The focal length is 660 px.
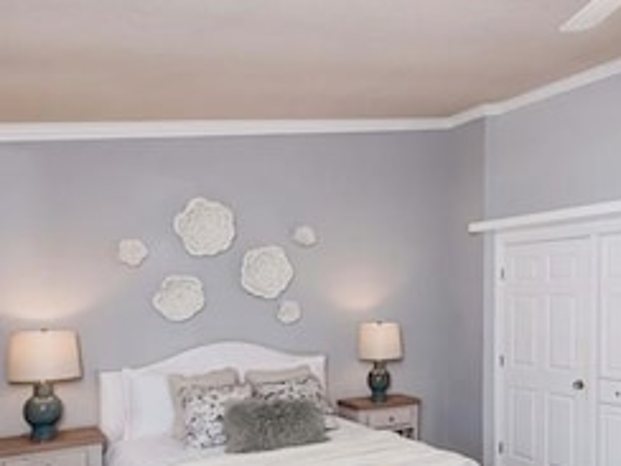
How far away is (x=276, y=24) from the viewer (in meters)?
3.21

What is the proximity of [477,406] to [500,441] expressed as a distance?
34 cm

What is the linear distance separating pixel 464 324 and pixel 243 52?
9.27ft

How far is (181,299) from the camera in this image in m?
4.67

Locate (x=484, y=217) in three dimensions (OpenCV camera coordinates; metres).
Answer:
(1.40, -0.11, 5.11)

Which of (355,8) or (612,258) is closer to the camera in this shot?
(355,8)

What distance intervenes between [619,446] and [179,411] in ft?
9.18

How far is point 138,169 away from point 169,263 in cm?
63

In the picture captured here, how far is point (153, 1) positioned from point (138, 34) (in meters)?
0.36

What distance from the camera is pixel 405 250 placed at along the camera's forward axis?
5.31 metres

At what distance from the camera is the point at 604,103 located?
413 cm

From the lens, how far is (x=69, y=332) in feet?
13.9

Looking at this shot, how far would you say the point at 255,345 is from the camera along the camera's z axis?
482 centimetres

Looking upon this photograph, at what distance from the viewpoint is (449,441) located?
5.25 metres

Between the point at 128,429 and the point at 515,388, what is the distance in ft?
8.87

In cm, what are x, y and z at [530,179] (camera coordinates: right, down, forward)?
(163, -39, 471)

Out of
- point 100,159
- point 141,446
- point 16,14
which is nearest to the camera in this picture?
point 16,14

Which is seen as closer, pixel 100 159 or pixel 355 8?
pixel 355 8

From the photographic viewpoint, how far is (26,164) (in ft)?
14.7

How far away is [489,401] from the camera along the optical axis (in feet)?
16.4

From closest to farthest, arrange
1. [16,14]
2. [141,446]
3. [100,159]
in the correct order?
[16,14] → [141,446] → [100,159]

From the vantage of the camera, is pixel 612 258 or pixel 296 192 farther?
pixel 296 192

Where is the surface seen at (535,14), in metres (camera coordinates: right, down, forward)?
(1.09, -1.02, 3.12)
